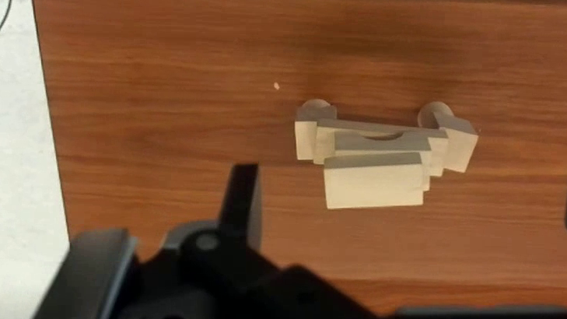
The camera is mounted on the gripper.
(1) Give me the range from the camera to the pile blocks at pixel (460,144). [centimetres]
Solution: 39.3 centimetres.
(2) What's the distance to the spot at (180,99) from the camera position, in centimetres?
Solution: 47.5 centimetres.
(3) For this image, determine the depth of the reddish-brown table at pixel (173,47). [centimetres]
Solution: 45.7 centimetres.
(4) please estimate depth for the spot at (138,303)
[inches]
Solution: 4.5 inches.
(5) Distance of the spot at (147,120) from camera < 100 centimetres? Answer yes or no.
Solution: Yes.
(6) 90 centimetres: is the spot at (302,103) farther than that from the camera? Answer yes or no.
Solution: No.
